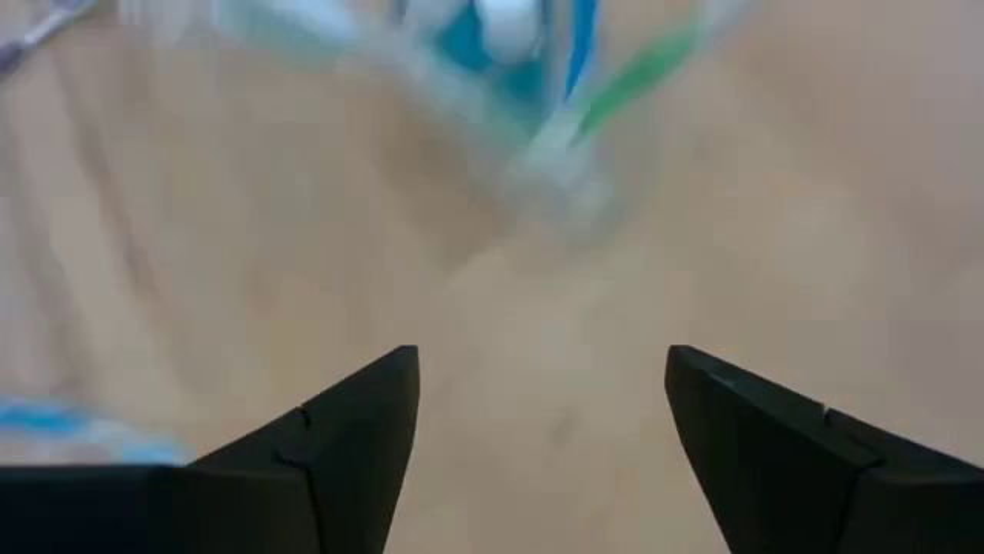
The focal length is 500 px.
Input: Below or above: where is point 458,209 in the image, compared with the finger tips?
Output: Above
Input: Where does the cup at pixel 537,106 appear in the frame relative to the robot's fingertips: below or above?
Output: Above
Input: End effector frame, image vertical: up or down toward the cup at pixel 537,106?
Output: Up
